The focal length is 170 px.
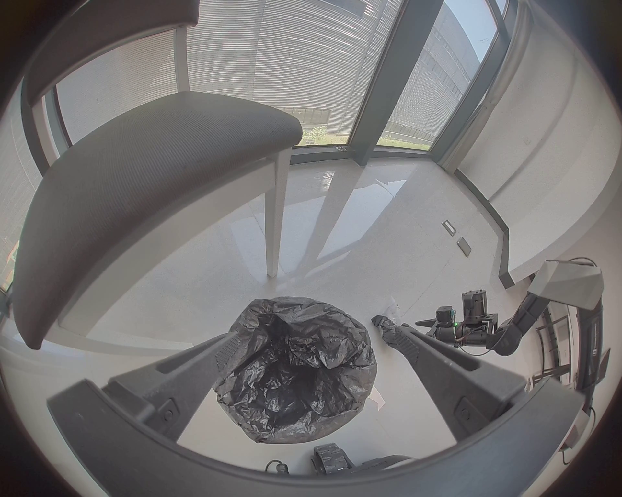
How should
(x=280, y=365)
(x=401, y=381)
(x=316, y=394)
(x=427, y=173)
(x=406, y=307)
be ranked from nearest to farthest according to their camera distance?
(x=316, y=394), (x=280, y=365), (x=401, y=381), (x=406, y=307), (x=427, y=173)

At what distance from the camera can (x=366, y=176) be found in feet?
3.188

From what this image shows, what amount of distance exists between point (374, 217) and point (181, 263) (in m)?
0.826

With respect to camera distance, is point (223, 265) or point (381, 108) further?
point (381, 108)

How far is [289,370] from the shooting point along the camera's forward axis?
0.979 ft

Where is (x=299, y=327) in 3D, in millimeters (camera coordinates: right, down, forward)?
(-18, 121, 245)

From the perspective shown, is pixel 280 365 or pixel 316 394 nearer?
pixel 316 394

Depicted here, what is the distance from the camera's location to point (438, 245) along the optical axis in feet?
2.672

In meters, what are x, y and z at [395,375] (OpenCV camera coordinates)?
(0.278, 0.415, 0.435)

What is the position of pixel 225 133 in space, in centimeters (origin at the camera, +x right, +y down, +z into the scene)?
(-7.4, -10.0, 11.7)

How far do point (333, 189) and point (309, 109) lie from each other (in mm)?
440

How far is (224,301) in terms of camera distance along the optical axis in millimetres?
449

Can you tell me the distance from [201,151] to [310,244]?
0.527 metres

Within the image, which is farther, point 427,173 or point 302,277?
point 427,173

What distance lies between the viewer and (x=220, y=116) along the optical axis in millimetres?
131

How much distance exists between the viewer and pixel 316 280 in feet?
1.817

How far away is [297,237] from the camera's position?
0.624m

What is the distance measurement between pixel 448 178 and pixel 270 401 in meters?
2.399

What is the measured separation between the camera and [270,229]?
0.328 meters

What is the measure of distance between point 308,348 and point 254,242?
0.406 metres

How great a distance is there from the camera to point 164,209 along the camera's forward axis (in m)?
0.096

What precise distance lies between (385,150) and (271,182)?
1.341 m

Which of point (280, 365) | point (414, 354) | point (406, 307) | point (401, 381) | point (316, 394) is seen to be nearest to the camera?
point (414, 354)
